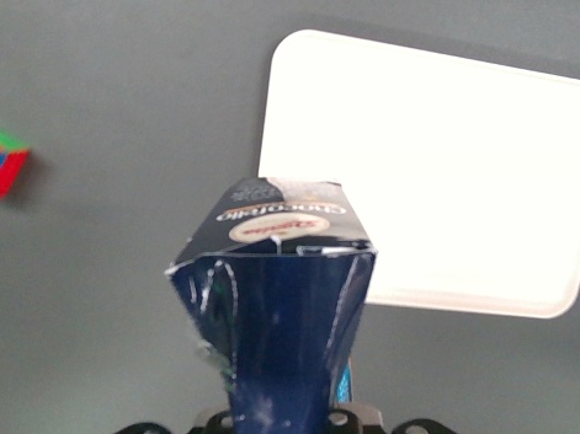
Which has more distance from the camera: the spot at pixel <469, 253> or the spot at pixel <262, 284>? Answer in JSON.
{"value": "spot at pixel <469, 253>"}

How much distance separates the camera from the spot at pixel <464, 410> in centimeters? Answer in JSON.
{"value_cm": 53.1}

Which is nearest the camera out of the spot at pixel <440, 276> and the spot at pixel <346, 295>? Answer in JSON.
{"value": "spot at pixel <346, 295>"}

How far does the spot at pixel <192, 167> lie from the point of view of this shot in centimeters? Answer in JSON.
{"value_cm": 46.0}

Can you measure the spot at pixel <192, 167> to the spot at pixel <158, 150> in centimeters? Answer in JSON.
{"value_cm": 3.5}

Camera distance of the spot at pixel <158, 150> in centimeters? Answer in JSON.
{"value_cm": 45.8}

